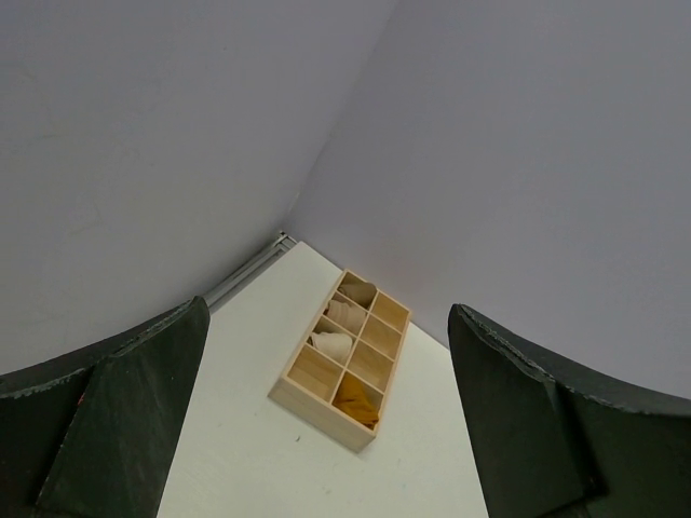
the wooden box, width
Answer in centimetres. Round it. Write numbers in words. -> sixteen centimetres
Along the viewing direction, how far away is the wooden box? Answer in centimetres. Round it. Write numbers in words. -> sixty-two centimetres
